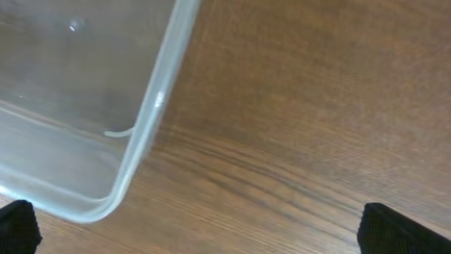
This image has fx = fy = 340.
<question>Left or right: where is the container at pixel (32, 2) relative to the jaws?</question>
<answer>Left!</answer>
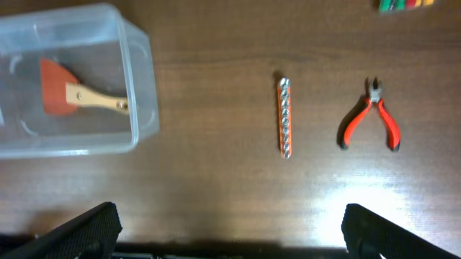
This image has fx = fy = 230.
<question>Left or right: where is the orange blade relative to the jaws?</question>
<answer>Left!</answer>
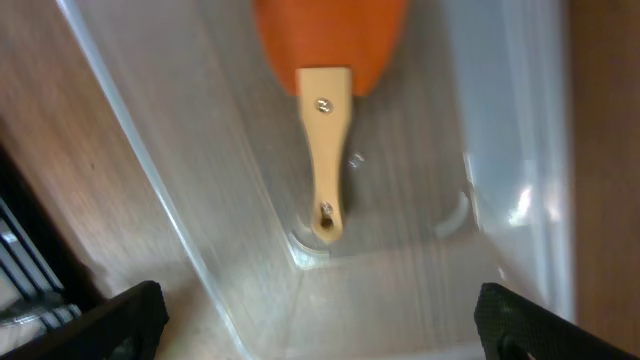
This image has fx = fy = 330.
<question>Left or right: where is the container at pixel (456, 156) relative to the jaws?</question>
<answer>Right!</answer>
